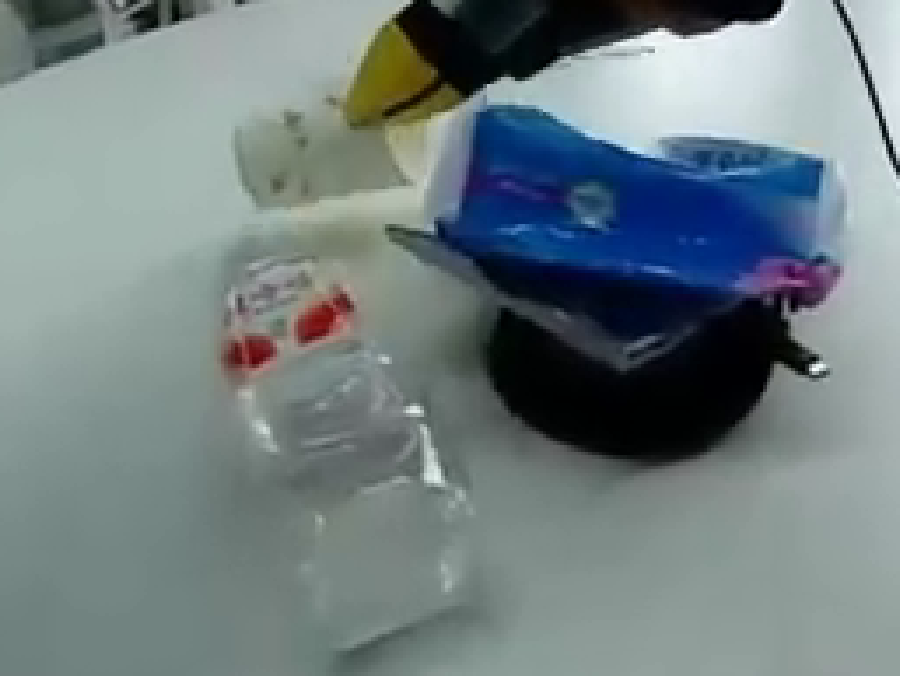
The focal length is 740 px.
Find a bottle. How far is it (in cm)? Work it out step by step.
Location: (341, 439)
Edge pixels: (264, 469), (422, 411)
Span in the image = sqrt((422 - 264)^2 + (469 - 411)^2) = 168 px
Real span: about 4.6 cm
Depth = focal length * real span / span in the image = 740 * 4.6 / 168 = 20.3 cm
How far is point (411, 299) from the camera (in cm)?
31.4
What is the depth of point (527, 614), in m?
0.20
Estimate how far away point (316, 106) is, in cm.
32.5
